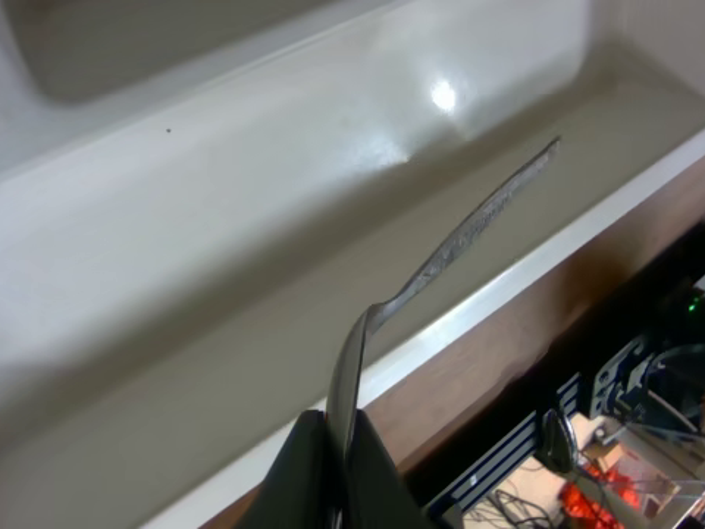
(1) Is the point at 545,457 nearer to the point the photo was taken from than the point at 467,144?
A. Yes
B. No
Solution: B
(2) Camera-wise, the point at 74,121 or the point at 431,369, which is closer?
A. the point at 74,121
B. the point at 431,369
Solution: A
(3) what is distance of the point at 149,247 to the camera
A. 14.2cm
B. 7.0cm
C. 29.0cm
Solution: A
